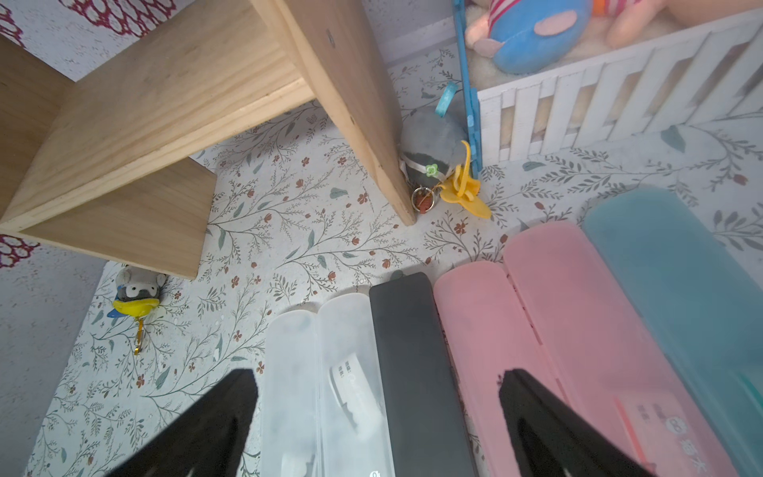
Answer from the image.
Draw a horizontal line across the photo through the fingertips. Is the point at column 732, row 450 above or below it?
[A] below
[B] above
A
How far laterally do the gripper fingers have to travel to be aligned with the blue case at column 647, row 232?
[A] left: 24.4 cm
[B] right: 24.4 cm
B
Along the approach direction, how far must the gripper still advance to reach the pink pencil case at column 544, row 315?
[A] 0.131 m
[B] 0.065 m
A
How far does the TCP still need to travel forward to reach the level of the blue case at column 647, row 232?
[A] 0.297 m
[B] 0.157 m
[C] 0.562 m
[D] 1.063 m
B
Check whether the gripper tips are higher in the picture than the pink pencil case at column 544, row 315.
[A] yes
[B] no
B
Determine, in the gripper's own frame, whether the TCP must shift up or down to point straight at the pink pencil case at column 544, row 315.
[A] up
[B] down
B
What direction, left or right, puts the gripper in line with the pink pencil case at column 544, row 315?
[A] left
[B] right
B
